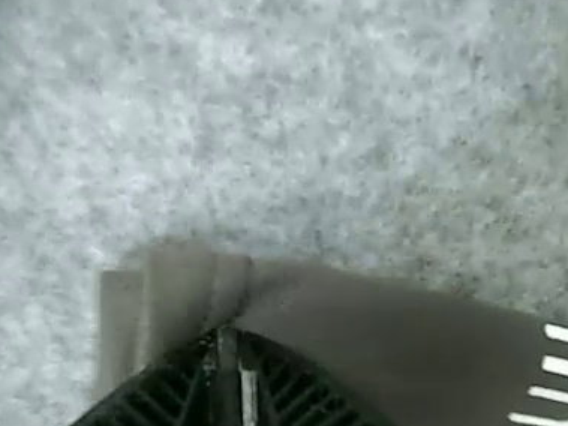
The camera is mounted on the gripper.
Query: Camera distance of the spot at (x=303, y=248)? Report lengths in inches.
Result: Approx. 4.9 inches.
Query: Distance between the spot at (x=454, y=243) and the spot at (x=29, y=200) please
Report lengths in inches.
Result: Approx. 3.0 inches.
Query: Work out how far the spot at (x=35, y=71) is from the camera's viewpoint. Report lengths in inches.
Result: Approx. 4.3 inches.
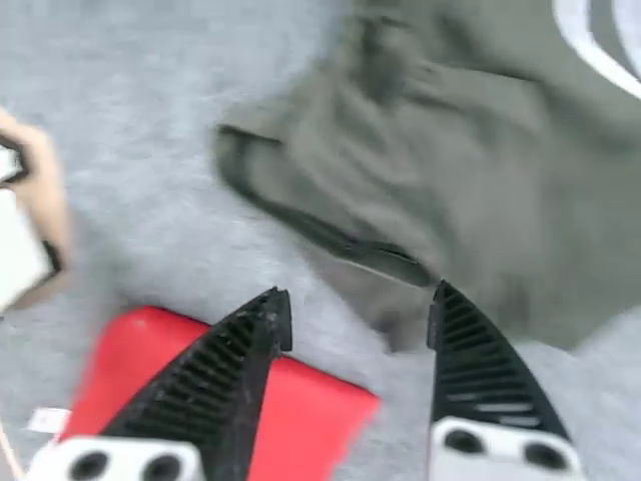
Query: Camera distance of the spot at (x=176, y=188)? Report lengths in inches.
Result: Approx. 8.2 inches.
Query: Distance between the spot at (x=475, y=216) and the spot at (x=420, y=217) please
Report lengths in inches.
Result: Approx. 1.0 inches.
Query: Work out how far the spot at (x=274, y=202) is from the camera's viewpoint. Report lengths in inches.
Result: Approx. 8.2 inches.
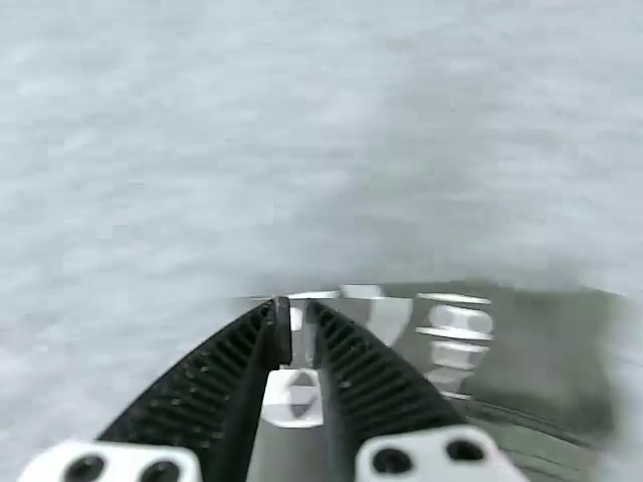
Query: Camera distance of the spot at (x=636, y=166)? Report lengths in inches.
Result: Approx. 9.5 inches.
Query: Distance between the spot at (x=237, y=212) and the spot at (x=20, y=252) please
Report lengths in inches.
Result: Approx. 3.7 inches.
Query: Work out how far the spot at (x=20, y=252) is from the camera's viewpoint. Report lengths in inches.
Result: Approx. 7.7 inches.
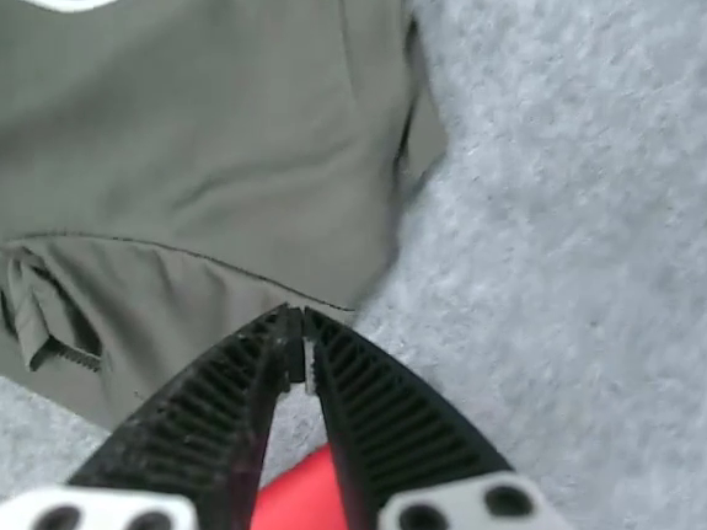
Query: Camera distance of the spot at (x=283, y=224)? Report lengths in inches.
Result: Approx. 8.6 inches.
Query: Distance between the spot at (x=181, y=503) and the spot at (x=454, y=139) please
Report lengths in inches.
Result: Approx. 6.8 inches.
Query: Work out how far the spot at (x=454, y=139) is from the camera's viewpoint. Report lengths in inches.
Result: Approx. 8.5 inches.
